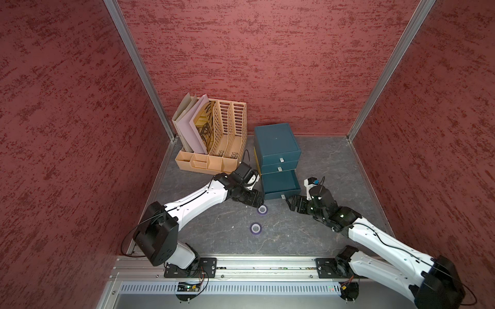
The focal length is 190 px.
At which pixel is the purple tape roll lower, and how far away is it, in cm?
(255, 228), 85.7 cm
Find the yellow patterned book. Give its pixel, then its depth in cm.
(204, 120), 99.1 cm
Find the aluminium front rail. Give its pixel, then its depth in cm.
(235, 275), 74.8 cm
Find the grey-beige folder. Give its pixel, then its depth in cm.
(187, 104), 94.7 cm
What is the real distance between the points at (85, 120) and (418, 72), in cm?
126.7
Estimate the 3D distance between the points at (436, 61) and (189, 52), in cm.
99.9
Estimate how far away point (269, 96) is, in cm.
103.9
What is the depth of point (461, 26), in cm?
60.9
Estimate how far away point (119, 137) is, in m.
0.780
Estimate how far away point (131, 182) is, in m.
0.857
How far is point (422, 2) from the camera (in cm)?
71.0
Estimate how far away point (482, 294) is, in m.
0.551
